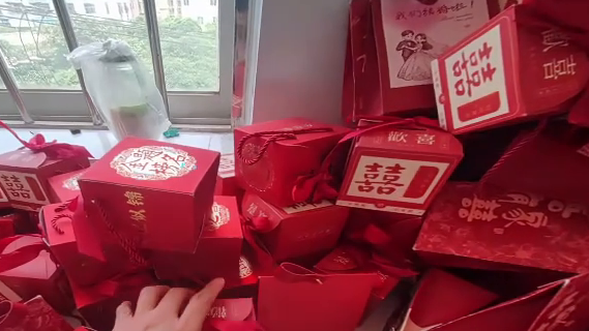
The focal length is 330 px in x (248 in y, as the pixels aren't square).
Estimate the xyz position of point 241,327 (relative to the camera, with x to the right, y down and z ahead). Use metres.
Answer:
(-0.037, 0.159, 0.214)

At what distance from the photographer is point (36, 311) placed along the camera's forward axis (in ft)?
0.71

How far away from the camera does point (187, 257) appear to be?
0.31m

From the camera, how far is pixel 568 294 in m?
0.23

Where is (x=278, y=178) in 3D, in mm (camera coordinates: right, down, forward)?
(-17, 18, 355)

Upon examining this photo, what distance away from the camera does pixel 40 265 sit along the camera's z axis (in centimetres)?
30.7

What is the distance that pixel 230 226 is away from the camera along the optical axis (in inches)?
12.91

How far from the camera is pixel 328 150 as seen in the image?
36.8cm

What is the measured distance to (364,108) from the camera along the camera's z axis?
0.45 m

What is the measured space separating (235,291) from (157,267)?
3.80 inches

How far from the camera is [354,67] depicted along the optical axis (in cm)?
44.4

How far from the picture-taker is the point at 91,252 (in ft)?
0.73

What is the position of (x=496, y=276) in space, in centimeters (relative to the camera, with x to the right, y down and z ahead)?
(24.8, 18.2, 42.5)
